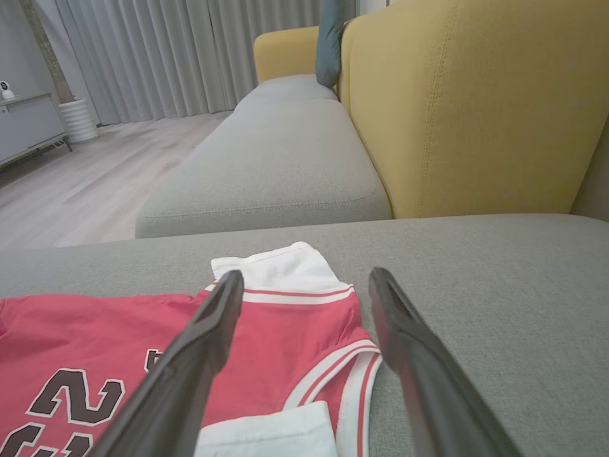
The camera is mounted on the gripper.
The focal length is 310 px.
Between point 245,68 and point 583,230, the greater distance from the camera belongs to point 245,68.
Point 59,343 sits 29.4 centimetres from the camera.
Point 601,430 appears at a camera distance of 19.0 centimetres.
Measured from the camera, point 167,37 sits behind point 476,266 by 299.3 centimetres.
The estimated distance from point 307,185 to point 167,37 is 357.4 centimetres.
